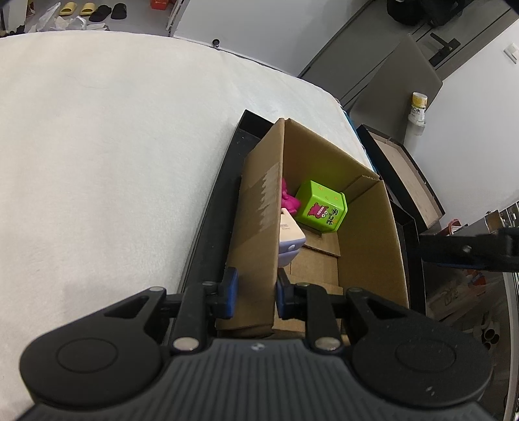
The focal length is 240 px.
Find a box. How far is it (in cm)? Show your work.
Position in the image: (324, 226)
Edges: (296, 197), (344, 218)
Size in the image = √((344 - 296)² + (218 - 197)²) = 52 px
True size ≈ 6.4 cm
Depth = focal length × true size / size in the image = 240 × 6.4 / 52 = 29.5 cm
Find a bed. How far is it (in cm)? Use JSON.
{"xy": [113, 161], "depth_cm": 22.3}
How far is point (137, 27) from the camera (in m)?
1.062
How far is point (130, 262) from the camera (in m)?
0.193
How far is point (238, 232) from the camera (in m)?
0.214
